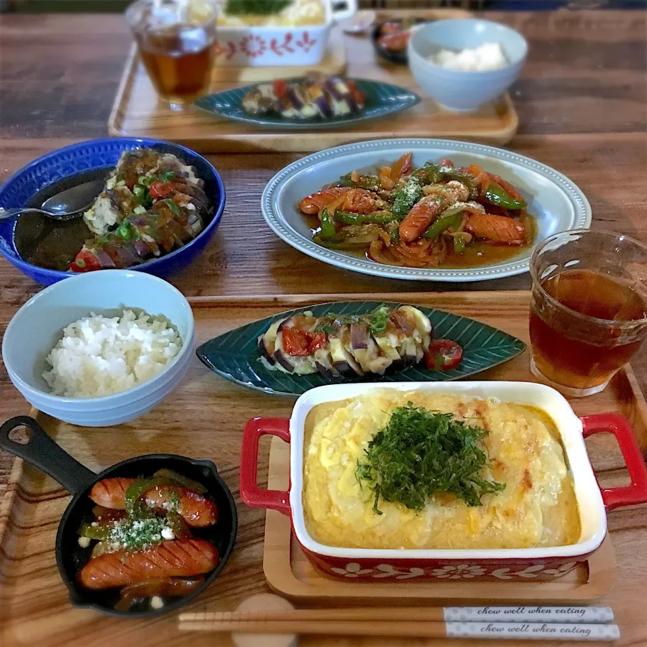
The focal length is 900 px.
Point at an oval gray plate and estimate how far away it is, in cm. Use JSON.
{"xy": [382, 152], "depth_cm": 75.9}
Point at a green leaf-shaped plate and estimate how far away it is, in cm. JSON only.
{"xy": [447, 325], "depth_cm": 60.4}
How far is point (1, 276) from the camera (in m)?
0.664
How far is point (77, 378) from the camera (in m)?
0.562
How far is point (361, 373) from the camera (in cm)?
57.6
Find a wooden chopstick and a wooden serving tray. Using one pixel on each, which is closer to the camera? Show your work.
Wooden chopstick: pixel (418, 629), depth ~ 47.7 cm
Wooden serving tray: pixel (249, 137), depth ~ 78.3 cm
Depths: 47.7 < 78.3
Closer: wooden chopstick
